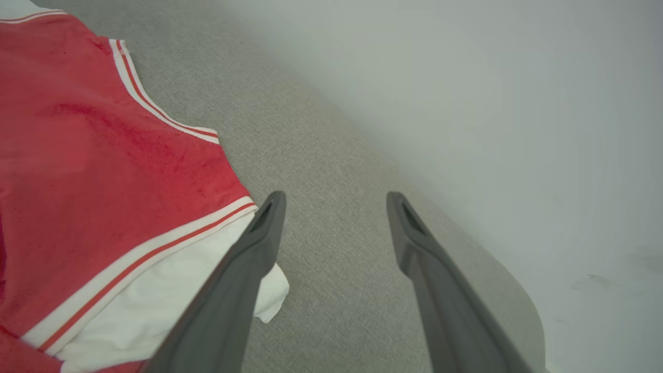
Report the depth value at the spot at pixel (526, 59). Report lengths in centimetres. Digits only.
33.4

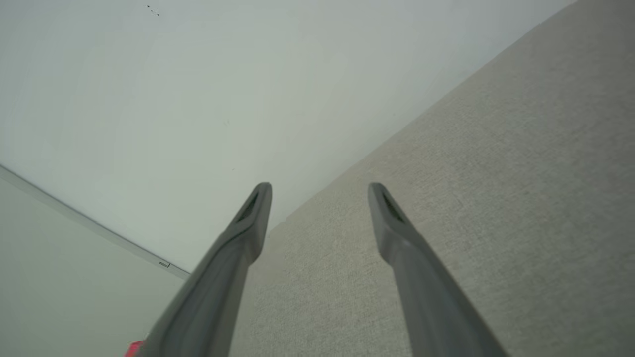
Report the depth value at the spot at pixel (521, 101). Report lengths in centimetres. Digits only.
25.9

